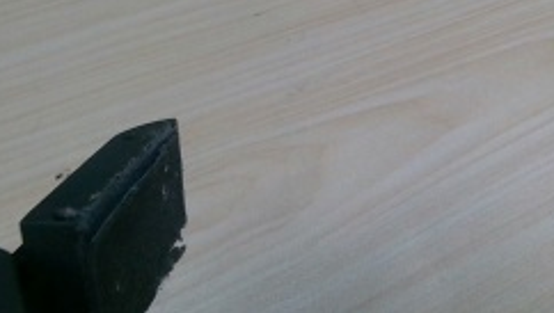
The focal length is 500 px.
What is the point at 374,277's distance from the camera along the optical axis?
16.7cm

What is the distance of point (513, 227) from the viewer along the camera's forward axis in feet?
0.55

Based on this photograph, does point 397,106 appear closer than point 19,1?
Yes

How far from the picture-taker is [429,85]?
0.696ft

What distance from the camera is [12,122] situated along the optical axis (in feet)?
0.76

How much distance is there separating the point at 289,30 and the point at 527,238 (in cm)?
14.5

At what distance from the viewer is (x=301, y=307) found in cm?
16.5

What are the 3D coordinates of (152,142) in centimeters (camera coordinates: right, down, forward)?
(-2.1, -0.3, 8.8)

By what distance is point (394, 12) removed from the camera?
24.3 centimetres

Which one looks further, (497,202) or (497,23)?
(497,23)

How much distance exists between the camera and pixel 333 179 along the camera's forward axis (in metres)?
0.19

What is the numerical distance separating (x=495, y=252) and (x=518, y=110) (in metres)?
0.07

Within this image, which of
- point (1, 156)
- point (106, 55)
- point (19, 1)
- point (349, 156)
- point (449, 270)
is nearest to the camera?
point (449, 270)

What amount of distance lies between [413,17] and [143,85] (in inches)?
5.30

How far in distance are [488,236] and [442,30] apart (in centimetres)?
10.9

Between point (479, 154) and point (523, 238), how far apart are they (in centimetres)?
3.7

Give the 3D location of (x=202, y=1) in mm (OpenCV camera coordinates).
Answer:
(-40, -84, 268)

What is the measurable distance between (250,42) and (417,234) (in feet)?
0.41

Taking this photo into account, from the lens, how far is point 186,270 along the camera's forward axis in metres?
0.18

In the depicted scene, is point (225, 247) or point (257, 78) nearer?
point (225, 247)

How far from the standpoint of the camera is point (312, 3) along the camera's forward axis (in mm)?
255

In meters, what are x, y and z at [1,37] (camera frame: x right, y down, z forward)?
(-0.144, -0.063, 0.272)

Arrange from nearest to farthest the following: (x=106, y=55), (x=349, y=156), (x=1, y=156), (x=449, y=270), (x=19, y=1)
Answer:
1. (x=449, y=270)
2. (x=349, y=156)
3. (x=1, y=156)
4. (x=106, y=55)
5. (x=19, y=1)
